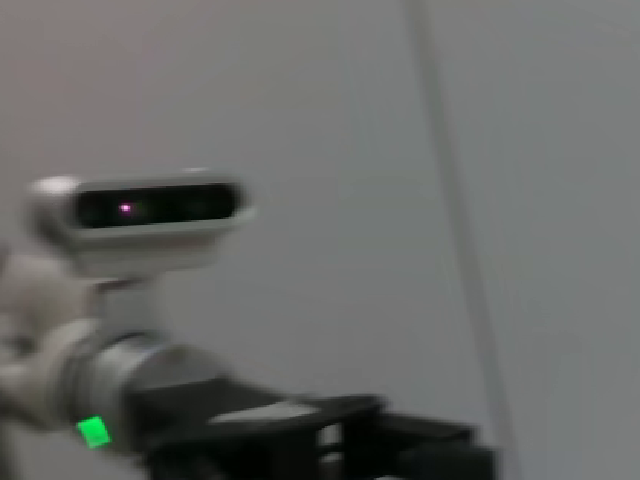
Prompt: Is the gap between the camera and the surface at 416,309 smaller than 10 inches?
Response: no

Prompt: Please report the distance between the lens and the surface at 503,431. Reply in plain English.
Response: The distance between the lens and the surface at 503,431 is 30.3 inches.

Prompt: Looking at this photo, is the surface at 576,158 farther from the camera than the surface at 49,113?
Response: yes

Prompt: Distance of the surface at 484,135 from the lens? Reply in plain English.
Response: From where the picture was taken, the surface at 484,135 is about 29.1 inches away.

